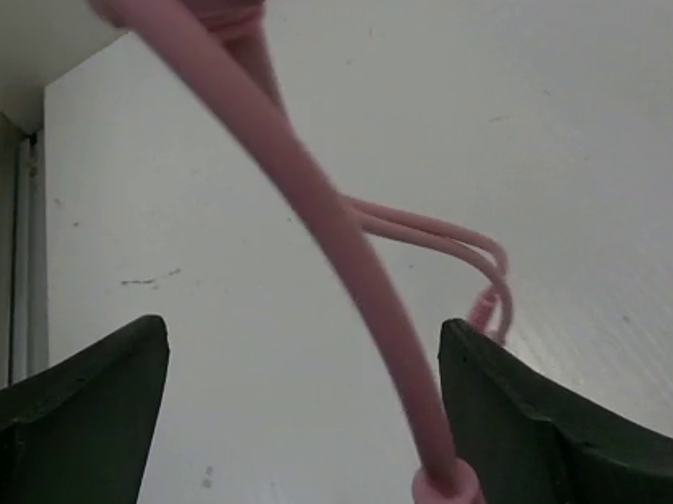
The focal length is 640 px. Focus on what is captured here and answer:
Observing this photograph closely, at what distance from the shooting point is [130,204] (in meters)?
0.393

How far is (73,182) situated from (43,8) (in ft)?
0.503

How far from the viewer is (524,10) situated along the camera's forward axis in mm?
342

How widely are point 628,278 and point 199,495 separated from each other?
194 mm

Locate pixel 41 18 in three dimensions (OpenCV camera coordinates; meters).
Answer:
(-0.228, -0.180, 0.484)

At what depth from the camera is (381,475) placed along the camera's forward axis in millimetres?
241

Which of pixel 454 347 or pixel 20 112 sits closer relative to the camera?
pixel 454 347

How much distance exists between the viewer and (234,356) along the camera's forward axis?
0.980ft

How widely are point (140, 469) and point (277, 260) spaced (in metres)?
0.195

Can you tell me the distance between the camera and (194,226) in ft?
1.175

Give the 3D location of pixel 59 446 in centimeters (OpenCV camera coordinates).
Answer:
(-4.0, 2.8, 9.0)

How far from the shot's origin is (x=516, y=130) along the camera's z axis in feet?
0.989

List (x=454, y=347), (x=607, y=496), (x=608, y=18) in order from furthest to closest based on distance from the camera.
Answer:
(x=608, y=18) > (x=454, y=347) > (x=607, y=496)

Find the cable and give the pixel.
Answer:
(353, 288)

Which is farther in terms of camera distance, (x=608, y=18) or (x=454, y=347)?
(x=608, y=18)

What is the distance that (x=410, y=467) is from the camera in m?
0.238

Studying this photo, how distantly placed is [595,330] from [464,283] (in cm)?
5.6

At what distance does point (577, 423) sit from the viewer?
8.6 cm
